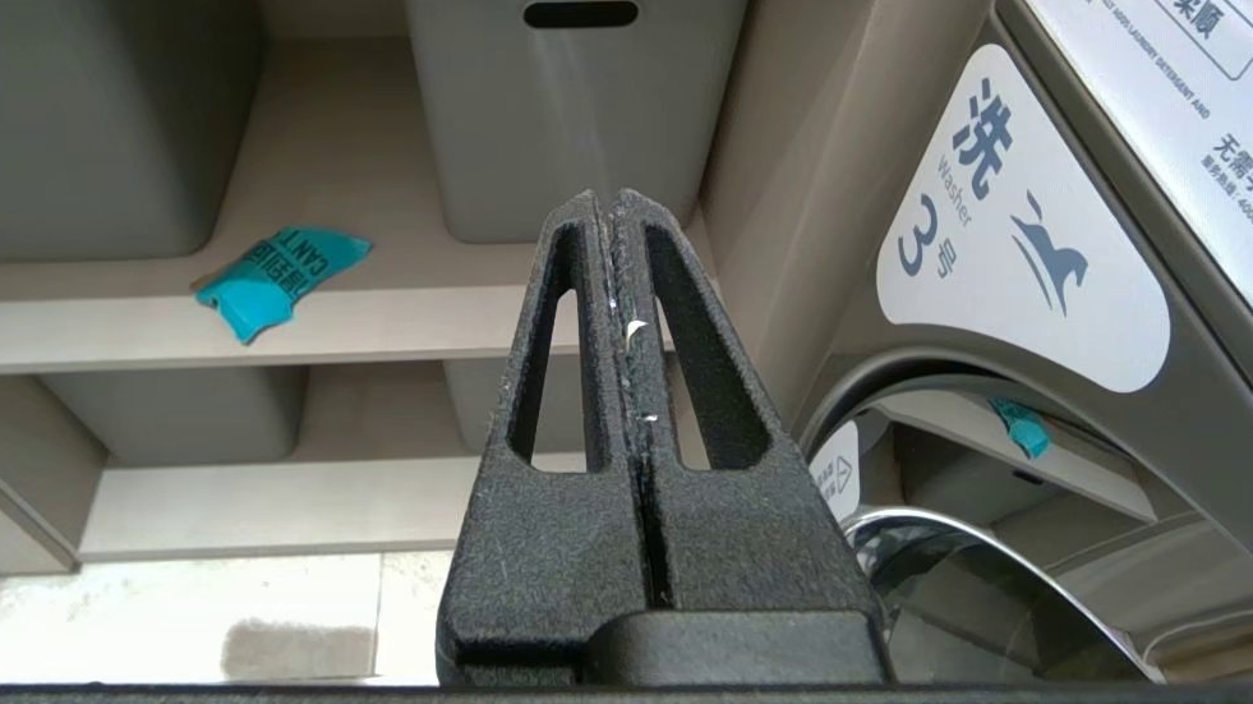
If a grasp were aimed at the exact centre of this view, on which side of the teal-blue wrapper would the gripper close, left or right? right
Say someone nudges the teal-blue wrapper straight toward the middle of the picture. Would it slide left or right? right
